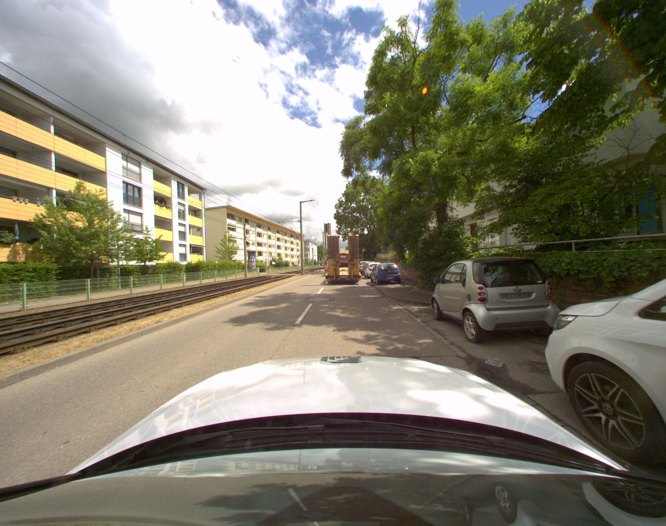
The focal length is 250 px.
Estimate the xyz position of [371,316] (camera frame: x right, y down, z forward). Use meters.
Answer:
(0.96, 1.54, 7.09)

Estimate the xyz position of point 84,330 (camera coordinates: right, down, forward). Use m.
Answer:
(-6.65, 1.80, 6.56)

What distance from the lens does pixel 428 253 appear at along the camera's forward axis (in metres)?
9.18

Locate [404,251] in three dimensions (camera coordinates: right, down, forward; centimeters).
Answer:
(273, -42, 1024)

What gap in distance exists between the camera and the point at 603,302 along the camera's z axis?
2.06m

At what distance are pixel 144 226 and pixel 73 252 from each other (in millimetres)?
11458

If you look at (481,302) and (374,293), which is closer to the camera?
(481,302)

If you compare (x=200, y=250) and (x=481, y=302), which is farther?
(x=200, y=250)

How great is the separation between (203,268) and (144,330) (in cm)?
2978

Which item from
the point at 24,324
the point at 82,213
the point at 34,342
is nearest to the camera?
the point at 34,342

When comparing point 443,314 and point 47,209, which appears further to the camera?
point 47,209

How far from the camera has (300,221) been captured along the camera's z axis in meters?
32.5

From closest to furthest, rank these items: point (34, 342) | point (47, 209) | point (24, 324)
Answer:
point (34, 342) → point (24, 324) → point (47, 209)

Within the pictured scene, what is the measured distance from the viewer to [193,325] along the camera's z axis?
628 cm

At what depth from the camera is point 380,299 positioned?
10.4 metres

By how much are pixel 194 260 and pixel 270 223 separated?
42.2 meters

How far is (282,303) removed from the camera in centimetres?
953

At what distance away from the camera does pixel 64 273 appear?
676 inches

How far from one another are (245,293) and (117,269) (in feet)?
52.2

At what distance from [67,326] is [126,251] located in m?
15.1

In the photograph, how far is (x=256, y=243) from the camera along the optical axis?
68078mm

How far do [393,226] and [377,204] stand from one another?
6.93 ft

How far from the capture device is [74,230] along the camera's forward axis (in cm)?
1662
